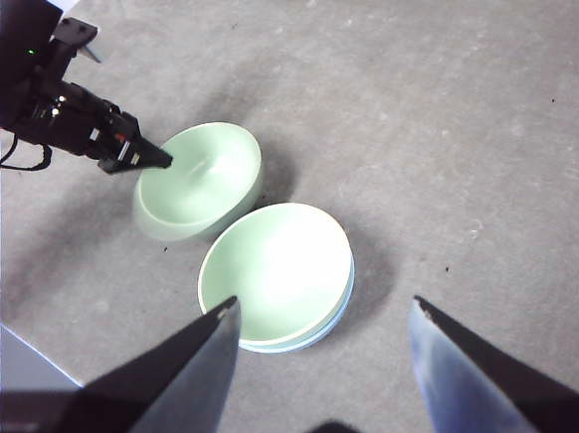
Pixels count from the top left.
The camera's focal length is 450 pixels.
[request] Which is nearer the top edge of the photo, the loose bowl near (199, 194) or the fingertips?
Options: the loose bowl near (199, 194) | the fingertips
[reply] the loose bowl near (199, 194)
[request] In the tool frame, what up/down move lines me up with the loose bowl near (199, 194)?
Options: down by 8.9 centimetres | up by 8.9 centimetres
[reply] down by 8.9 centimetres
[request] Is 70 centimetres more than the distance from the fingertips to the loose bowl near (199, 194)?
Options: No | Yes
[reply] Yes
